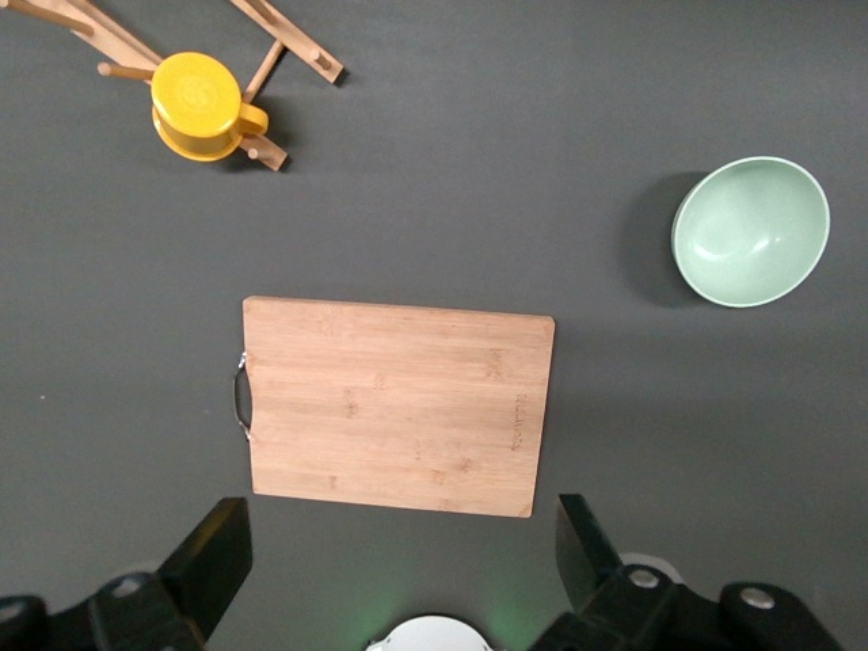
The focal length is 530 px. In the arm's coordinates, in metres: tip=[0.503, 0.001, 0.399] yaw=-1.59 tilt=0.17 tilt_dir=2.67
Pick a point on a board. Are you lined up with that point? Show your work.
Board: at (396, 404)
Going straight down, the gripper lands at: (456, 297)
Error right in the picture ≈ -0.067 m
Error up in the picture ≈ -0.117 m
Picture right, in the arm's axes = (cos(yaw), sin(yaw)) = (cos(-1.59), sin(-1.59)) = (-0.019, -1.000)
Picture up, in the arm's axes = (-sin(yaw), cos(yaw)) = (1.000, -0.019)
Move = error right · picture right + error up · picture up = -0.067 · (-0.019, -1.000) + (-0.117) · (1.000, -0.019) = (-0.116, 0.069) m
New position = tip + move = (0.503, 0.001) + (-0.116, 0.069) = (0.387, 0.070) m
Distance to move = √((-0.116)² + 0.069²) = 0.135 m
Lined up (within 0.02 m)? 0.135 ≥ 0.02, so no
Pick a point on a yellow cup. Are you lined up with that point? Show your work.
Yellow cup: at (198, 103)
Going straight down, the gripper lands at: (456, 297)
Error right in the picture ≈ -0.202 m
Error up in the picture ≈ 0.181 m
Picture right, in the arm's axes = (cos(yaw), sin(yaw)) = (cos(-1.59), sin(-1.59)) = (-0.019, -1.000)
Picture up, in the arm's axes = (-sin(yaw), cos(yaw)) = (1.000, -0.019)
Move = error right · picture right + error up · picture up = -0.202 · (-0.019, -1.000) + 0.181 · (1.000, -0.019) = (0.185, 0.199) m
New position = tip + move = (0.503, 0.001) + (0.185, 0.199) = (0.688, 0.200) m
Distance to move = √(0.185² + 0.199²) = 0.272 m
Lined up (within 0.02 m)? 0.272 ≥ 0.02, so no
